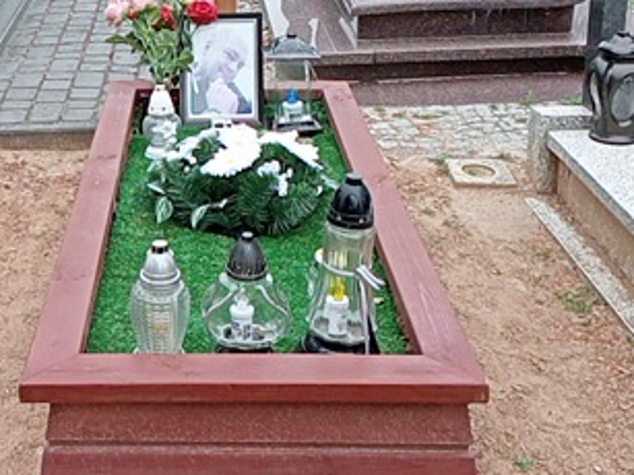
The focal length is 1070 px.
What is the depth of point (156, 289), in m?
1.964
